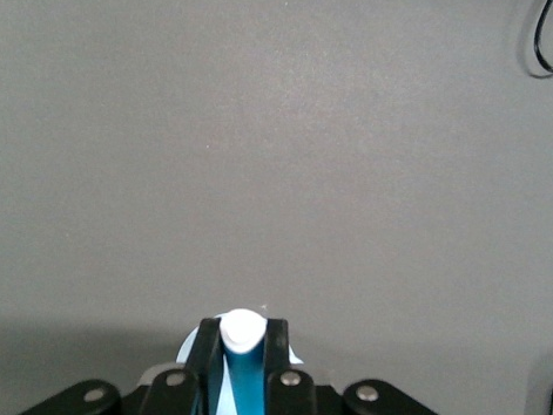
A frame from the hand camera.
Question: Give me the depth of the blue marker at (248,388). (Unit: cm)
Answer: Its depth is about 16.2 centimetres.

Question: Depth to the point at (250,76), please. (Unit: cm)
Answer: Looks like 31.4 centimetres.

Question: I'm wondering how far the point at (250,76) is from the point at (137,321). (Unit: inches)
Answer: Roughly 7.2 inches.

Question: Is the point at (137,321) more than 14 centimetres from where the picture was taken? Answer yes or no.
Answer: yes

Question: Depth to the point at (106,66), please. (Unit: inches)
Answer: Depth: 11.8 inches.

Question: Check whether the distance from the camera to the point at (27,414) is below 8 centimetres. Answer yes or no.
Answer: no

